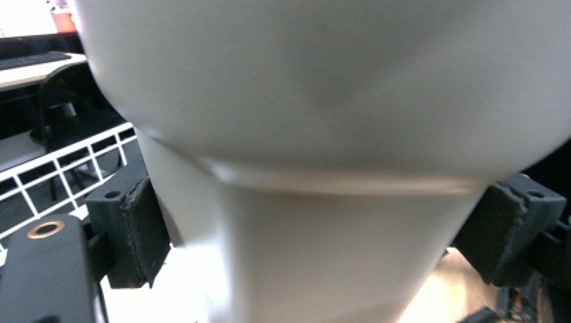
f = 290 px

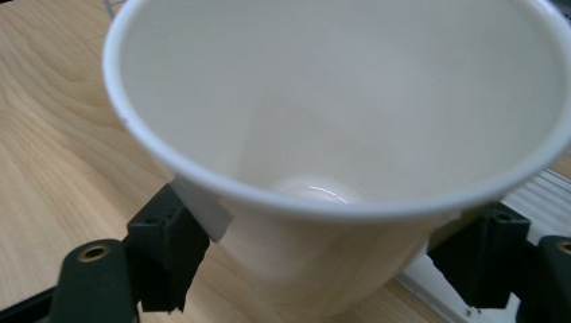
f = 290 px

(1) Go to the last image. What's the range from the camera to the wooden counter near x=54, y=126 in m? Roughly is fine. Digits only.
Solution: 0.25
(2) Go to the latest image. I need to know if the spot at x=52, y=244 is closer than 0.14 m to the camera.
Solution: no
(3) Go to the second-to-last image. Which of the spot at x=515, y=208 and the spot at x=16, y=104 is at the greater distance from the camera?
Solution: spot at x=16, y=104
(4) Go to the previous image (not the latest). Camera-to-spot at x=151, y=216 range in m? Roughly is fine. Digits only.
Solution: 0.08
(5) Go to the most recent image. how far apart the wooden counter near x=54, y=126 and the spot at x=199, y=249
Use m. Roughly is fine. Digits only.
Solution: 0.25
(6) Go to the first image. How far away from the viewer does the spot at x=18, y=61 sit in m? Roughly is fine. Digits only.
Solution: 1.28
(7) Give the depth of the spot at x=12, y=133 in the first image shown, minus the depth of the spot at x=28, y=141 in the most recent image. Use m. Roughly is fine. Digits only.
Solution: 1.22
